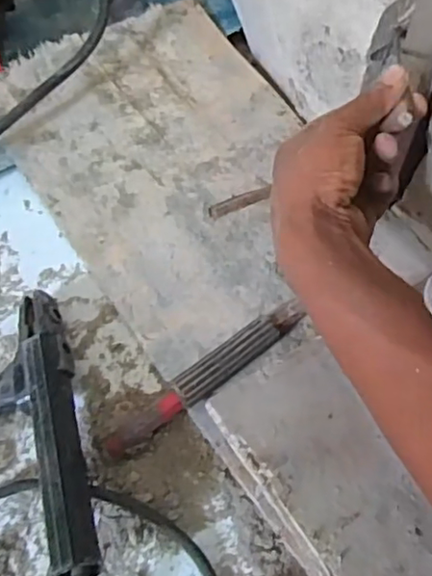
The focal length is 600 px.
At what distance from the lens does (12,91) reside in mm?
540

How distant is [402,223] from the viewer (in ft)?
1.592

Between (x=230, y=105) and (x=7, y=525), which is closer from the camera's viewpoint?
(x=7, y=525)

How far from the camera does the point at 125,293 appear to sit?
452mm

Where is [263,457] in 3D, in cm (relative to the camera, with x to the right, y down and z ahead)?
(2.6, 9.4, 33.2)

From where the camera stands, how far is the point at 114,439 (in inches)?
14.77

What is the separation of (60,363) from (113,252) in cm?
11.0

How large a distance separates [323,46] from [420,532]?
0.352 m

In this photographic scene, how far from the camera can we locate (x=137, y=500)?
0.372 metres

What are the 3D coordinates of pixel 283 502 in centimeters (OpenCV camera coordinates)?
(3.6, 11.5, 32.0)

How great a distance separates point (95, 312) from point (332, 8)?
282 millimetres

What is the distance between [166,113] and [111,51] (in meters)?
0.089

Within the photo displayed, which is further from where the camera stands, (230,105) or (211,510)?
(230,105)

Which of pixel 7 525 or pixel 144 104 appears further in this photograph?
pixel 144 104

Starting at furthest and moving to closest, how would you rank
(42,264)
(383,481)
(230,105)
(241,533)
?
(230,105) > (42,264) > (241,533) > (383,481)

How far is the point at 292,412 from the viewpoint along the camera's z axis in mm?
347

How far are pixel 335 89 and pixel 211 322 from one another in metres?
0.213

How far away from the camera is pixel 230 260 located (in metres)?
0.466

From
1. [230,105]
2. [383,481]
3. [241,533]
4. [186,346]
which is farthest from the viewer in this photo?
[230,105]

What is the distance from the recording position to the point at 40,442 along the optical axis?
356mm

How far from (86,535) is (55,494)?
28mm

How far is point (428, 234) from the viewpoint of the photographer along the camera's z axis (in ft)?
1.527

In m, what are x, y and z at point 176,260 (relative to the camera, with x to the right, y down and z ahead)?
(-0.030, -0.021, 0.466)
